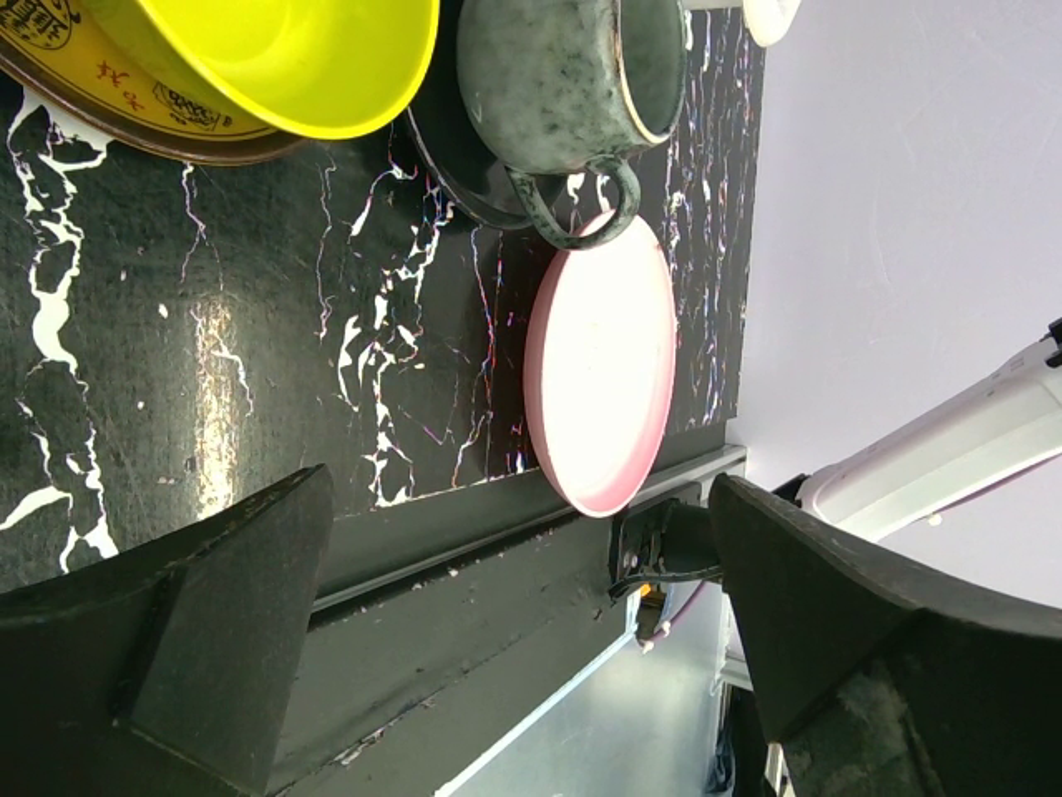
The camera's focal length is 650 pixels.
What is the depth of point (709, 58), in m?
0.594
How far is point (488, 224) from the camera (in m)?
0.305
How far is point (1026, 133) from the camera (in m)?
0.670
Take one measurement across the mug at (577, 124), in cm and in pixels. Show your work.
Actual span ≈ 9.1 cm
Endpoints: (473, 124), (674, 124)
Span in the image = 674 - 473 = 201 px
